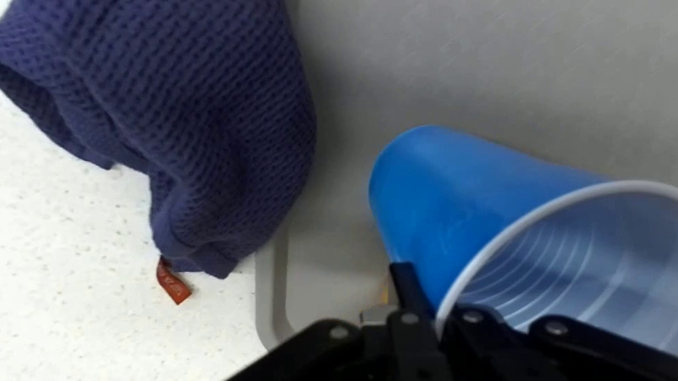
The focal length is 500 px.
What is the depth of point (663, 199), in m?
0.14
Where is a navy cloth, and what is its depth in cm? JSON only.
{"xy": [159, 83], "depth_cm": 18.2}
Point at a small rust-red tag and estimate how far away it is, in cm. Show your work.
Position in the image: (174, 285)
Endpoints: (157, 264), (184, 299)
Size in the image = sqrt((184 - 157)**2 + (299 - 264)**2) = 44 px
Actual size ~ 3.0 cm
Distance = focal length * actual size / size in the image = 500 * 3.0 / 44 = 34.1 cm
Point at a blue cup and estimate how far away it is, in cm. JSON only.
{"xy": [622, 259], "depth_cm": 17.8}
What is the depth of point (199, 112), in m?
0.20
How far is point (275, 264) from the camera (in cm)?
32.2
